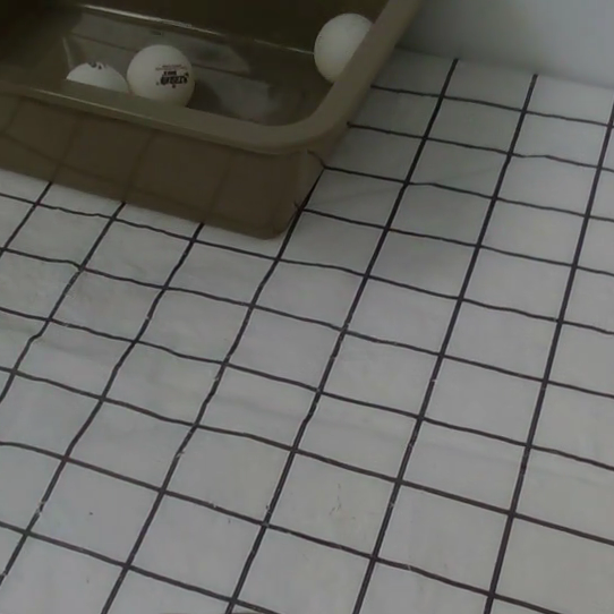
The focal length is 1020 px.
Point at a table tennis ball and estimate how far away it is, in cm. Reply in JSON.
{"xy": [160, 69], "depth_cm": 58.9}
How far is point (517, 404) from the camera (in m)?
0.475
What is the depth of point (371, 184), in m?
0.579
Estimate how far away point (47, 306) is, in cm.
54.1
